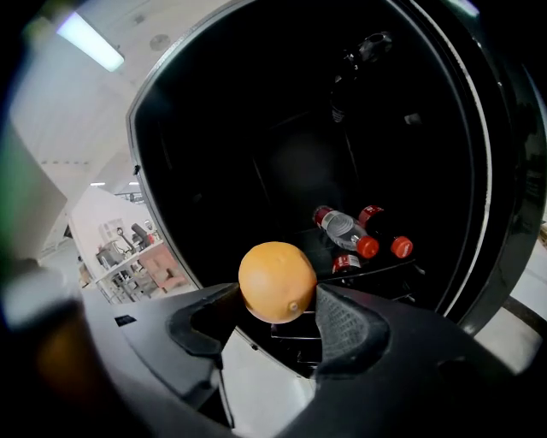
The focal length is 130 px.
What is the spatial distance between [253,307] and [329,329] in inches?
2.21

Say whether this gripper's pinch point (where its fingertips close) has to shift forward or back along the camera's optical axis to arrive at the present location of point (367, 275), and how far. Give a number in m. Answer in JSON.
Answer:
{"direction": "forward", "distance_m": 0.065}

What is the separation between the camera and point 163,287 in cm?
176.8

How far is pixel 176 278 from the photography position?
1836 mm

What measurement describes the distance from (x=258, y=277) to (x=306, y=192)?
34.6 centimetres

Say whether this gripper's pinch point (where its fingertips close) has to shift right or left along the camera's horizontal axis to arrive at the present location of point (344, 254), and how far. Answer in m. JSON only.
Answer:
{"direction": "right", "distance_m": 0.149}

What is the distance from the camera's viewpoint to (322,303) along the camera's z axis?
0.08 metres

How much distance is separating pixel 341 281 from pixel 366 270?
4.6 cm

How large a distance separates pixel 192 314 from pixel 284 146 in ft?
1.34

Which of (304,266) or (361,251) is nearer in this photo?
(304,266)

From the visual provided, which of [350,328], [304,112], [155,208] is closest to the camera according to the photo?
[350,328]

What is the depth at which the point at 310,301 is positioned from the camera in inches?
3.46

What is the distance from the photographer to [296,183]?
0.39 metres

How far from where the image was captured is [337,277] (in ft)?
0.65

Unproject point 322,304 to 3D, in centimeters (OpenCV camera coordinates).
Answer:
(3.4, 6.1, 8.0)

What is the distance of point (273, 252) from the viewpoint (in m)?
0.10

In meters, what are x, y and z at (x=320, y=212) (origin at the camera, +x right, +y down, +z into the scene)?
(0.123, -0.019, 0.339)

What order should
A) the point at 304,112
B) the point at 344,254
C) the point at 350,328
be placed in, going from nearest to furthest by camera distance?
the point at 350,328 → the point at 344,254 → the point at 304,112

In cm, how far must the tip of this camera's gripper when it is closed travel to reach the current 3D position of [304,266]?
3.6

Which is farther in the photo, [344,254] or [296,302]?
[344,254]

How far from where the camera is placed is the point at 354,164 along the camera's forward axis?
1.024ft

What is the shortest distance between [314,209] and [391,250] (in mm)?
265

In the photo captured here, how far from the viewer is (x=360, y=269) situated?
18.2cm

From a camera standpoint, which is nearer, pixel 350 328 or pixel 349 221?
pixel 350 328

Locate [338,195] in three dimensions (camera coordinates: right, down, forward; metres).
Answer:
(0.187, -0.073, 0.363)

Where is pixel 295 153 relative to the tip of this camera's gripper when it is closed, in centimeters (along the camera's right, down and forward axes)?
(6.5, -24.8, 24.7)

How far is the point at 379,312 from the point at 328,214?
0.28 metres
